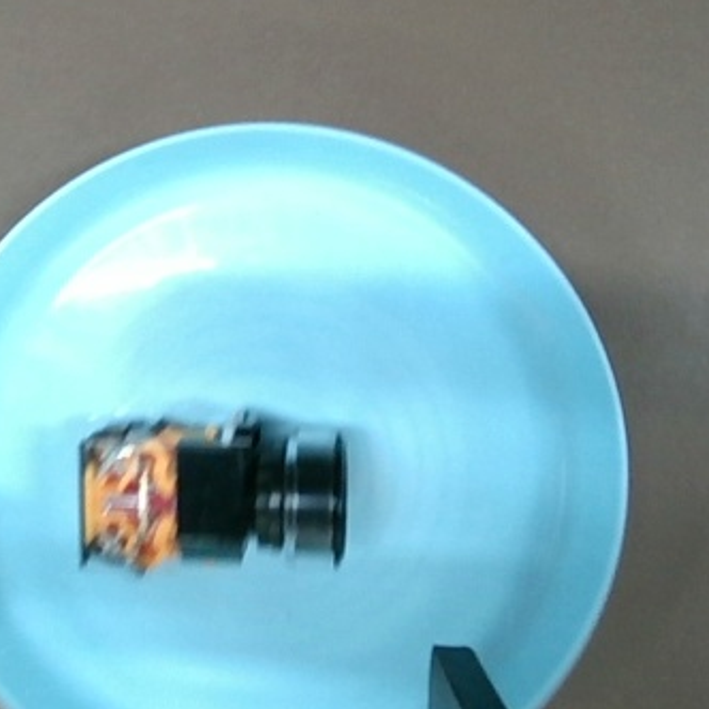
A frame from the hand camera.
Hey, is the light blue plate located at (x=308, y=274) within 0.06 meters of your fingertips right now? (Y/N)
N

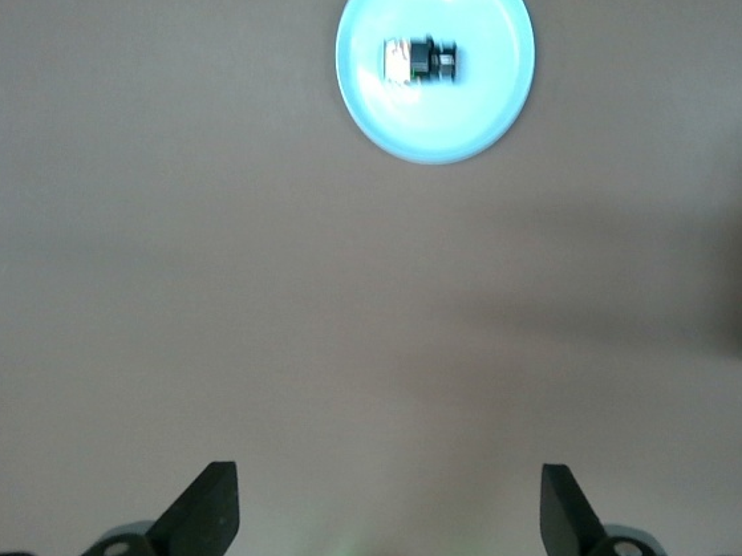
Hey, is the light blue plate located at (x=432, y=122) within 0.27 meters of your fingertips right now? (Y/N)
N

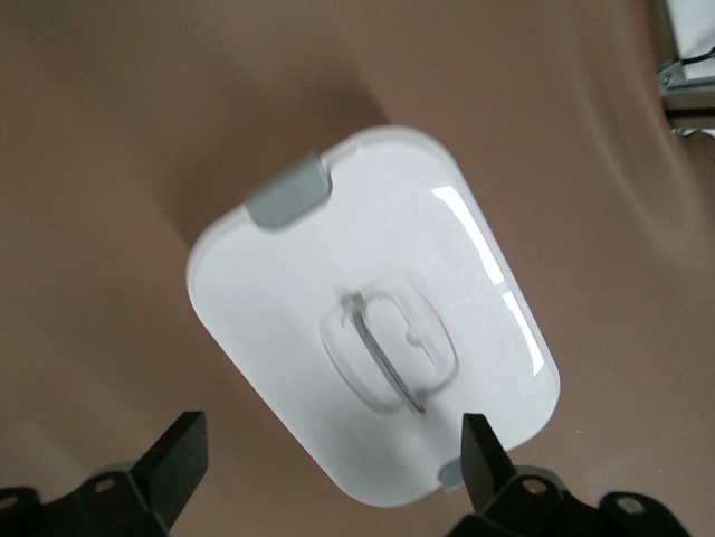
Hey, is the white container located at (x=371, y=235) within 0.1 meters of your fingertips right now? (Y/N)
N

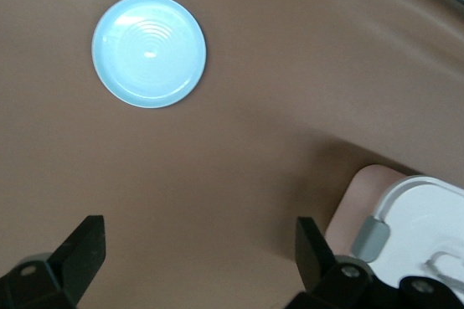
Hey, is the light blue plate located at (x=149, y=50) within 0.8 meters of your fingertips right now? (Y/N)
Y

